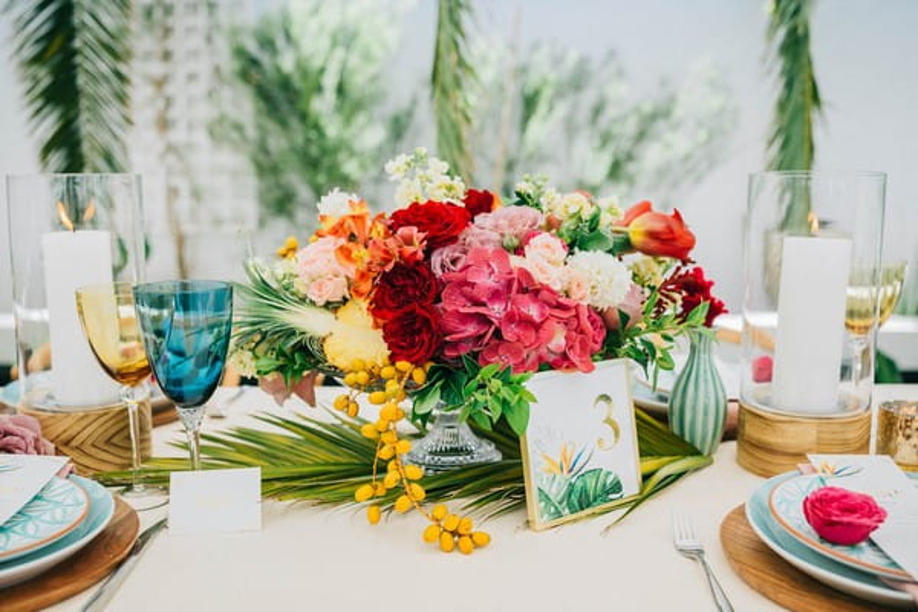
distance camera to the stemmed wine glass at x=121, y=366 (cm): 125
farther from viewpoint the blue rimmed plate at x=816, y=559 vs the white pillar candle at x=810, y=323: white pillar candle
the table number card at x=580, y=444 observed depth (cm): 126
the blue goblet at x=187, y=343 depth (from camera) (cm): 118
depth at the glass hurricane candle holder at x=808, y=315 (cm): 137
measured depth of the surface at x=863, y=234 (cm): 140
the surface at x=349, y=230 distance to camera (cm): 129
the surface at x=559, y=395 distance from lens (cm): 126
